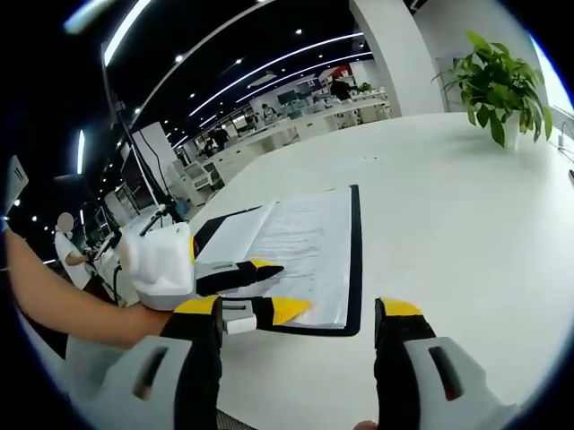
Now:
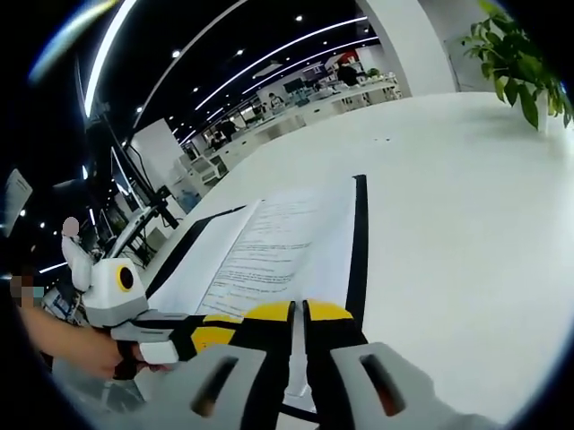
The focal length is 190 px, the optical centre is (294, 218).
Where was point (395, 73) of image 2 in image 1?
[387, 89]
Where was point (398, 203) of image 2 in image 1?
[381, 205]
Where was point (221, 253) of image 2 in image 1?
[246, 243]
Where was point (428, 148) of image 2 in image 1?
[407, 165]
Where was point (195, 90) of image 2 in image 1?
[192, 95]
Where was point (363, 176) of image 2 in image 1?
[356, 186]
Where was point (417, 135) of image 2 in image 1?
[399, 155]
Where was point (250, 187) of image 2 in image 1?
[259, 193]
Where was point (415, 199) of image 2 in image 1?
[393, 202]
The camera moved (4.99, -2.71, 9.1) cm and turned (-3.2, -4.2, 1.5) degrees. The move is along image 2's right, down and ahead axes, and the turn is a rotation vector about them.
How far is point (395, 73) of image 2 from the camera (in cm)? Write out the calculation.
Match in image 1: (387, 89)
Lens distortion: too large to triangulate
Depth by eye ≈ 181.0 cm
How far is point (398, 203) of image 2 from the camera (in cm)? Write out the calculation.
Match in image 1: (381, 205)
Lens distortion: too large to triangulate
Depth by eye ≈ 20.5 cm
